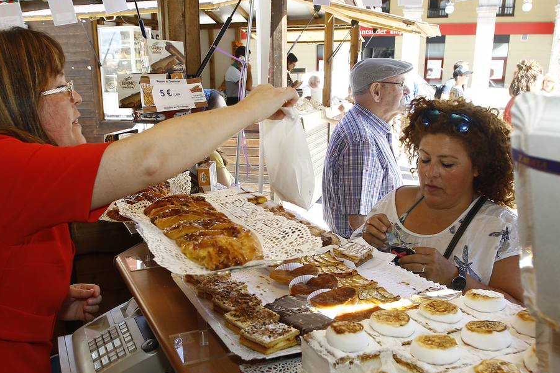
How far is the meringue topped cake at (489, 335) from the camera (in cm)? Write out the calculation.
Endpoints: (460, 333), (512, 337)
Physical size: about 12.8 cm
Size in the image = sqrt((512 - 460)^2 + (337 - 333)^2) = 52 px
Focal length: about 510 px
Depth = focal length * physical size / size in the image = 510 * 12.8 / 52 = 125.5 cm
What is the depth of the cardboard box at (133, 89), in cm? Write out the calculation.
Endpoints: (116, 77), (166, 77)
Physical size: about 30.5 cm
Size in the image = 166 - 116 = 50 px
Depth = focal length * physical size / size in the image = 510 * 30.5 / 50 = 311.1 cm
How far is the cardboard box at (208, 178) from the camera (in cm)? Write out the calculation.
Endpoints: (205, 160), (208, 192)
Physical size: about 19.9 cm
Size in the image = sqrt((208 - 205)^2 + (192 - 160)^2) = 32 px
Depth = focal length * physical size / size in the image = 510 * 19.9 / 32 = 317.2 cm
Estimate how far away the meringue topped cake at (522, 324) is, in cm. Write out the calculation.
Endpoints: (525, 308), (524, 335)
Physical size: about 7.0 cm
Size in the image = sqrt((525 - 524)^2 + (335 - 308)^2) = 27 px
Depth = focal length * physical size / size in the image = 510 * 7.0 / 27 = 132.2 cm
